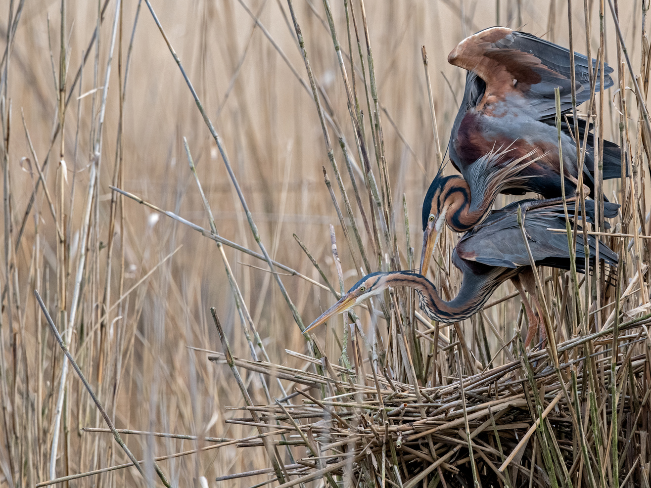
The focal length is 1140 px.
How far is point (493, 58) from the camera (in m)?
2.203
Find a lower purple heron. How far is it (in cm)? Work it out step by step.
Pixel: (492, 261)
Opposite edges: (304, 331), (616, 214)
Size in the image = √((616 - 304)² + (331 - 214)²) = 333 px
Actual size ≈ 61.8 cm
Distance from the camera = focal length · actual size / size in the image = 1140 · 61.8 / 333 = 211.6 cm
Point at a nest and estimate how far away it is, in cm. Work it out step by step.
Pixel: (430, 421)
Opposite edges: (239, 444), (623, 406)
Size in the image = √((623 - 239)² + (444 - 406)²) = 386 px
Actual size ≈ 72.0 cm
Distance from the camera = focal length · actual size / size in the image = 1140 · 72.0 / 386 = 212.6 cm
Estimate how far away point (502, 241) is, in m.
2.075
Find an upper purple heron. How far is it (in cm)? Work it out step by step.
Pixel: (514, 129)
Opposite edges: (426, 272), (559, 45)
Size in the image = √((559 - 426)² + (272 - 45)²) = 263 px
Actual size ≈ 50.2 cm
Distance from the camera = focal length · actual size / size in the image = 1140 · 50.2 / 263 = 217.6 cm
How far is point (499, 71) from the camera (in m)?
2.221
